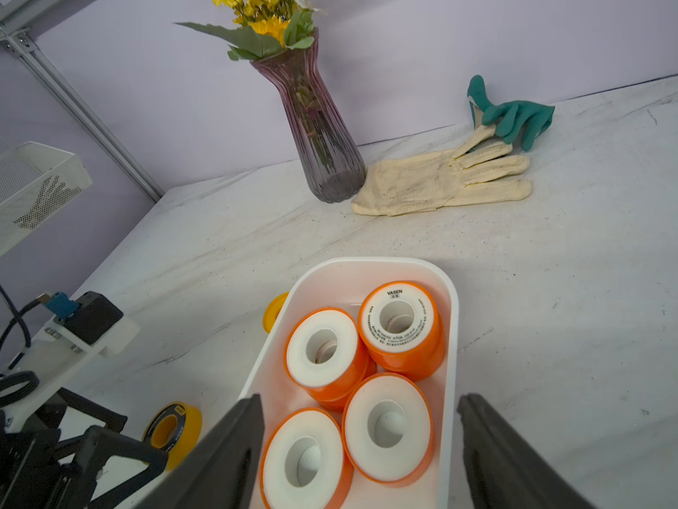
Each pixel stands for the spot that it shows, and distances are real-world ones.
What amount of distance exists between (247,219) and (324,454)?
0.426 metres

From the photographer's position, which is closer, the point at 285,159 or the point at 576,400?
the point at 576,400

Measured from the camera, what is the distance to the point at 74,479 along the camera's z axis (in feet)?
0.670

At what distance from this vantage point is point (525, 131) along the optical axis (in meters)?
0.390

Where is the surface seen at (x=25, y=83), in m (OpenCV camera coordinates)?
(-0.650, -0.332, 0.627)

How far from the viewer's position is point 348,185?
47.0cm

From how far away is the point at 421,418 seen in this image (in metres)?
0.218

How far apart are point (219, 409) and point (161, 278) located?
12.34 inches

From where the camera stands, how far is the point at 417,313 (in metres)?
0.245

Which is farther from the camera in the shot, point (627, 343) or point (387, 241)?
point (387, 241)

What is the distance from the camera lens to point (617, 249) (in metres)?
0.264

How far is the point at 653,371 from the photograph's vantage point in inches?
7.87

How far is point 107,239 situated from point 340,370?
0.776m

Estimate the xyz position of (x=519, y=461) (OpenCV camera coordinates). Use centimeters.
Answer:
(4.2, 4.4, 6.4)

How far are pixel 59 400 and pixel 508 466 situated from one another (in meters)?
0.335

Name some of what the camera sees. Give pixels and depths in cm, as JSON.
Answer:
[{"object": "storage box", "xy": [368, 262], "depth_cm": 29.0}, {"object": "black-yellow spool", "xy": [172, 429], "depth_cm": 31.3}]

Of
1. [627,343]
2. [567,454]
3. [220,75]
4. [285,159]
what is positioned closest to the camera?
[567,454]

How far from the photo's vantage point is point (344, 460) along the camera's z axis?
223 millimetres
